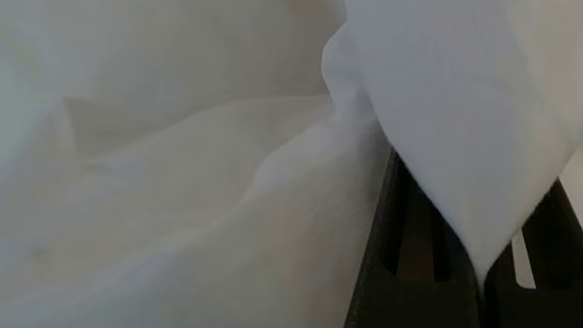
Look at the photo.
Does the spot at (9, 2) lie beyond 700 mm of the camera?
No.
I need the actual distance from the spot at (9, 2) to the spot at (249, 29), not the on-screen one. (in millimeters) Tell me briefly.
Around 116 mm.
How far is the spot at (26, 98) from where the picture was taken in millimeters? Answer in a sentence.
It's roughly 320 mm from the lens.
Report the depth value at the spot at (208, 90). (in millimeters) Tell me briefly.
Roughly 341 mm from the viewpoint.
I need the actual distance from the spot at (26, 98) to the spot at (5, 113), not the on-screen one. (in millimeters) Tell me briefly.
About 11 mm.
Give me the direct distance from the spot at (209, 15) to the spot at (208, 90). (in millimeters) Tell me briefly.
About 42 mm, straight-line.
